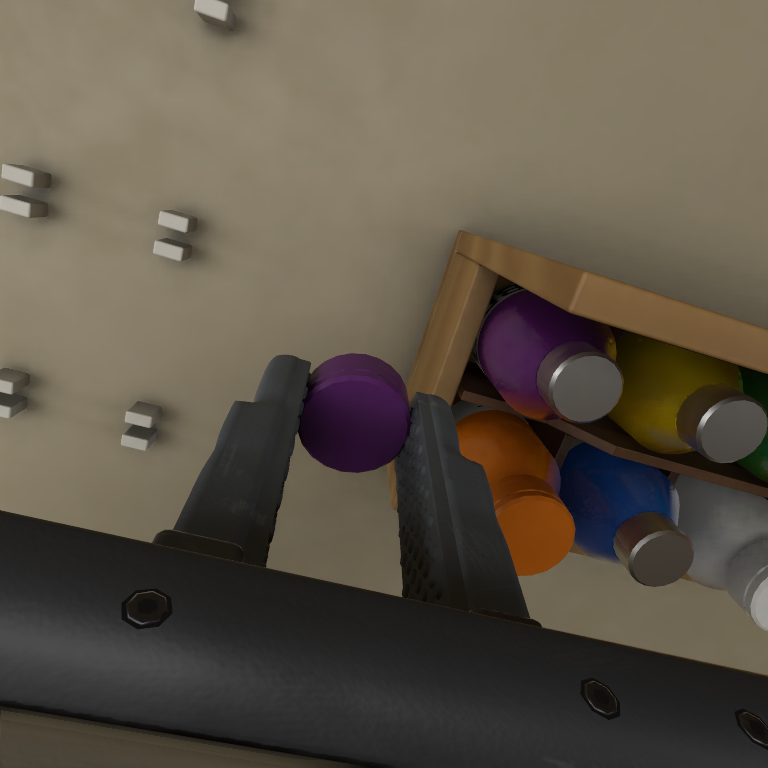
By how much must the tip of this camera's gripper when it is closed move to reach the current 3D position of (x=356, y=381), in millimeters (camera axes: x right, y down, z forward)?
(1, -7, -18)

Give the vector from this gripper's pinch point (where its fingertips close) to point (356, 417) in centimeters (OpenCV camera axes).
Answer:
(0.1, 0.2, -1.3)

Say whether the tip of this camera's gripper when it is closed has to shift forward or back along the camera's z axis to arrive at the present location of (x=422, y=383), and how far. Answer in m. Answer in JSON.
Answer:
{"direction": "forward", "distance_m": 0.077}

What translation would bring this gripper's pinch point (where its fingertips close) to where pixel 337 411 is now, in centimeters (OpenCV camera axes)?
(-0.4, 0.1, -1.4)

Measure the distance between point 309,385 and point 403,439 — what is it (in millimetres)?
28

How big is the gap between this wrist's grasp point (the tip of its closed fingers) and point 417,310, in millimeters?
110

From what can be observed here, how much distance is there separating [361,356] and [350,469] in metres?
0.030

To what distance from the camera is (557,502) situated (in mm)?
167

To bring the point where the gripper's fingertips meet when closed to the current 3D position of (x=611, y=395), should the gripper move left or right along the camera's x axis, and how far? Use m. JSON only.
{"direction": "right", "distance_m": 0.075}

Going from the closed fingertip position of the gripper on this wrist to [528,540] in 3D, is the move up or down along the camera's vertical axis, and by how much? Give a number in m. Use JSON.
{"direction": "down", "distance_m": 0.043}

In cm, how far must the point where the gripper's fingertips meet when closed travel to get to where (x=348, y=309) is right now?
10.7

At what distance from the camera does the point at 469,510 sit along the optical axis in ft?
0.353

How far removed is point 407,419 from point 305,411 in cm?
2.6

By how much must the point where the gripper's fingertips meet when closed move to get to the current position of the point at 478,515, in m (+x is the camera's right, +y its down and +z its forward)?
(0.027, 0.020, -0.045)

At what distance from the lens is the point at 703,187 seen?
24.1 centimetres

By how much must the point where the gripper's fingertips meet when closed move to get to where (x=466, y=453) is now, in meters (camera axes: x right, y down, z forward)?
(0.037, 0.018, 0.041)

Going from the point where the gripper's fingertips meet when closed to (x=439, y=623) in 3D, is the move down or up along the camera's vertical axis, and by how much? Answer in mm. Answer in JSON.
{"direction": "down", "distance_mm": 22}

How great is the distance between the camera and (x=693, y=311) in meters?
0.113

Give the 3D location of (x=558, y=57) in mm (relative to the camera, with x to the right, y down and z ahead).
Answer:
(71, -132, 222)

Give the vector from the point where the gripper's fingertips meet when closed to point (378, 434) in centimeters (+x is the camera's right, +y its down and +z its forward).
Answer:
(0.7, 0.7, -1.1)
